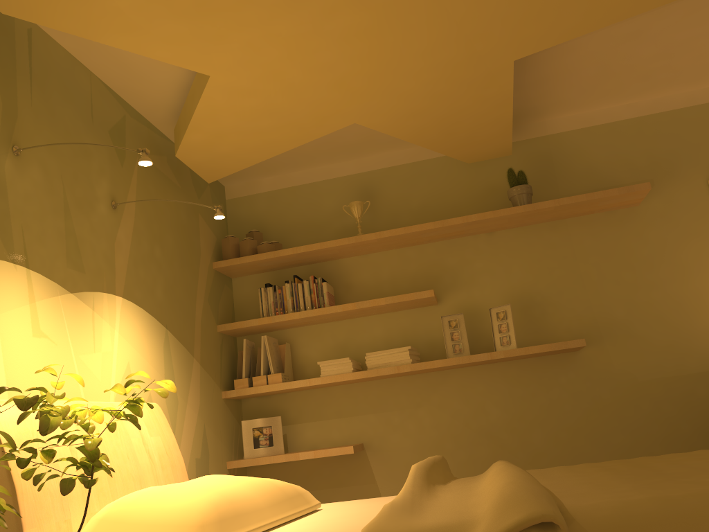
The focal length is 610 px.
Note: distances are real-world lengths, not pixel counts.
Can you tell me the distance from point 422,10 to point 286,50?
0.56m

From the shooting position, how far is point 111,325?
2640 mm

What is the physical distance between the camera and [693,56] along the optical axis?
339 centimetres

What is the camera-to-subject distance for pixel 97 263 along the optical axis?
2.62m

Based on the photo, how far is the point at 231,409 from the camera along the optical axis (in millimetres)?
3737

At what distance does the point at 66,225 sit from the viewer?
96.4 inches

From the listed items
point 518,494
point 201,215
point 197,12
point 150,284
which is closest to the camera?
point 518,494

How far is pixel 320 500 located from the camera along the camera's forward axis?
3.68m

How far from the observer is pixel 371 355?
359cm

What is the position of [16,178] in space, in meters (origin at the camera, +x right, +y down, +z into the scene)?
(-1.22, -0.32, 2.21)

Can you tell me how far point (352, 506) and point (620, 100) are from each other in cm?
293

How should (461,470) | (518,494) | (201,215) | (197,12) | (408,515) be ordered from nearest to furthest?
1. (518,494)
2. (408,515)
3. (197,12)
4. (461,470)
5. (201,215)

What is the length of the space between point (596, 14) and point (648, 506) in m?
1.94

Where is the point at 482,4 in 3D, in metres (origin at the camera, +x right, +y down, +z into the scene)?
(0.49, -0.99, 2.33)

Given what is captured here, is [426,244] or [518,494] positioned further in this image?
[426,244]

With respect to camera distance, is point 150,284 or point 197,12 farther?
point 150,284

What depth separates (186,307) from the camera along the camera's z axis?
3377 mm

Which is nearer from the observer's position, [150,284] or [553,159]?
[150,284]

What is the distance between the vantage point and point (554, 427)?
3.51 m

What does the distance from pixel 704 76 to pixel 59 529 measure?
394cm

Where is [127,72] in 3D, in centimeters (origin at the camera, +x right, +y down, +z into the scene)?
(-106, -91, 287)

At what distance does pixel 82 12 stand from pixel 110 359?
1.35 m

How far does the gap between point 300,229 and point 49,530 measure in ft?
8.44
